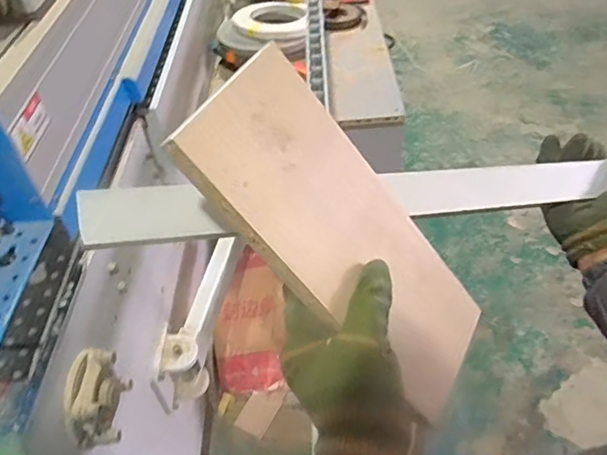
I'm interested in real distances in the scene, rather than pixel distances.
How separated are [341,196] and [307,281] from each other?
0.07m

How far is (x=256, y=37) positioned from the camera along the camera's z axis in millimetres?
1608

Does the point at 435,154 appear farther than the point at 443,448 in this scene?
Yes

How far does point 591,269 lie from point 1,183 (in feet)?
2.24

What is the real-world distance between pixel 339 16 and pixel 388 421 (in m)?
1.78

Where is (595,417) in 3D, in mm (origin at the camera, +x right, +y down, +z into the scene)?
(867, 564, 1590)

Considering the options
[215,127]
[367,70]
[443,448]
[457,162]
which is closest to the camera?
[215,127]

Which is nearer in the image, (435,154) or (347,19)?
(347,19)

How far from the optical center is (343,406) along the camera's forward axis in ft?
1.05

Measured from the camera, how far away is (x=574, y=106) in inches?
102.99

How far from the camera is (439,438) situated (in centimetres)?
154.5

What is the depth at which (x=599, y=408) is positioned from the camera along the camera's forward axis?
1.61m

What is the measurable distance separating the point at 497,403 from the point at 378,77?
1.12 metres

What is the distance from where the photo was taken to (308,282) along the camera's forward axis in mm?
350

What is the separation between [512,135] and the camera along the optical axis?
252.8 centimetres

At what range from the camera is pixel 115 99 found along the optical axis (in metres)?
0.94

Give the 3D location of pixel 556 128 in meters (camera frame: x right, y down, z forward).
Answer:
(1.179, -0.464, 2.490)

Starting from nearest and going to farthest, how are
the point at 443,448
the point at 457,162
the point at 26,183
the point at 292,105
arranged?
the point at 292,105
the point at 26,183
the point at 443,448
the point at 457,162

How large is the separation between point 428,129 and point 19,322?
2297 mm

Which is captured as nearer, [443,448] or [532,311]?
[443,448]

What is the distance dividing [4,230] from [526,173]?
2.106ft

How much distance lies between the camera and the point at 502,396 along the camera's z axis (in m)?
1.66

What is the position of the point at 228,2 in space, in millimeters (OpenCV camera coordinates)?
(-278, -839, 1912)
